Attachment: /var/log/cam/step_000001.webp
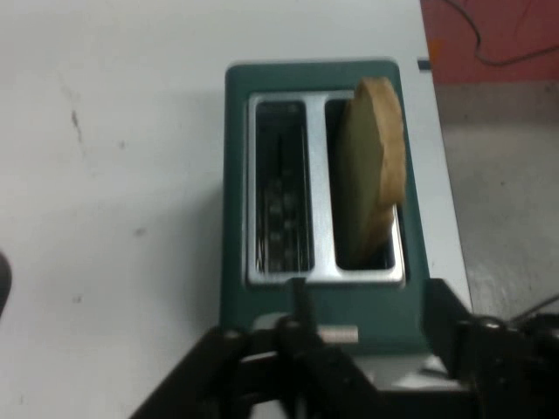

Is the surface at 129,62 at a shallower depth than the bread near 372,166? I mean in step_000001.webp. Nope.
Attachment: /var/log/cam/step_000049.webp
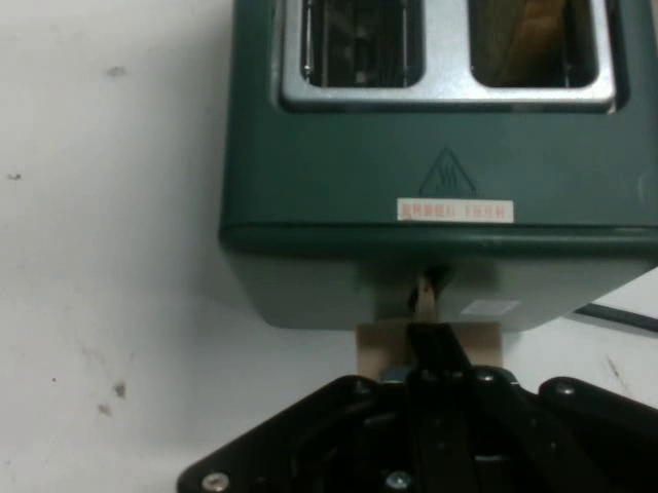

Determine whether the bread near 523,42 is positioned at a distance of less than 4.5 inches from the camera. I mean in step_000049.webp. Nope.
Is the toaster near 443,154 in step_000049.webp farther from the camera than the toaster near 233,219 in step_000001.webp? Nope.
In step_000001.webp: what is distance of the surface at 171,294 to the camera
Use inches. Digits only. 19.2
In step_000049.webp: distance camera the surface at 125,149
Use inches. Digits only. 14.1
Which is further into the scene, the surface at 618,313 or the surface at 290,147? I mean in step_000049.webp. surface at 618,313
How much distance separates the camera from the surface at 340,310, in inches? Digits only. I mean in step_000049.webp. 10.2
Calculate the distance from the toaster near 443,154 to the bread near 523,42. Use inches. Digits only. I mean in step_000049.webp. 2.1
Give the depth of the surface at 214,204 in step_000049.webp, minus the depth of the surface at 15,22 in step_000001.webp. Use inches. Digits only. -11.3
